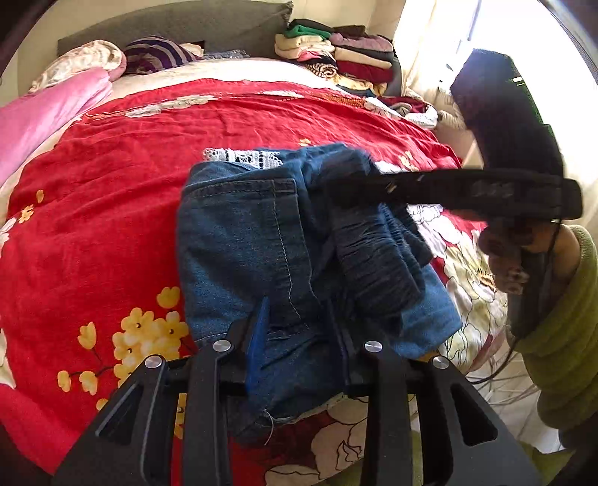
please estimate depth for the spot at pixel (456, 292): The spot at pixel (456, 292) sits about 7.3 inches away.
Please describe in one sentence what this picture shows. The picture shows a black gripper in front of a blue denim garment on a bed with a red floral cover, while a hand on the right holds another black device and folded clothes are stacked in the background.
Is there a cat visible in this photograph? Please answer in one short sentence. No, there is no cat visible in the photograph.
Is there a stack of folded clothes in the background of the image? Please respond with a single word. Yes
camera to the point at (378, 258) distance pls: 4.7 inches.
